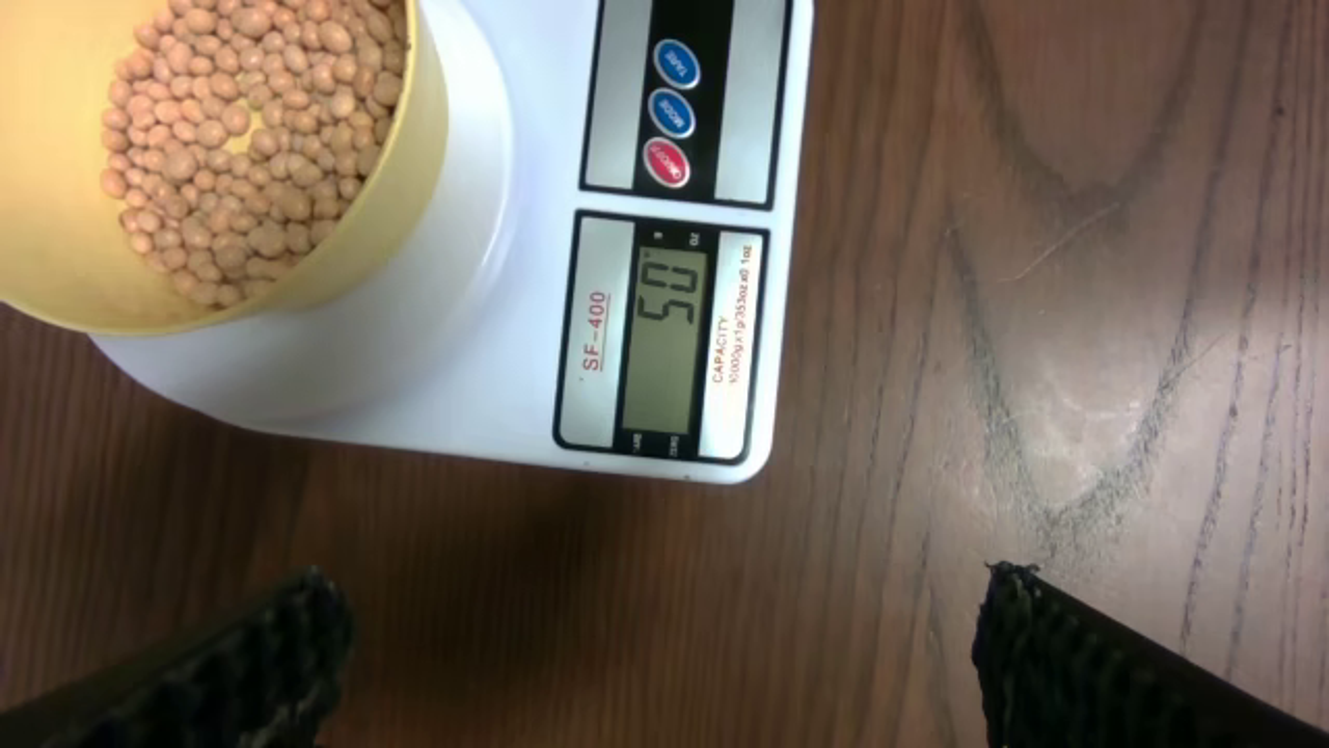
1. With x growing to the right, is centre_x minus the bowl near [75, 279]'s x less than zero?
no
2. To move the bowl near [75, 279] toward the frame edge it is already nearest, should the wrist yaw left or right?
right
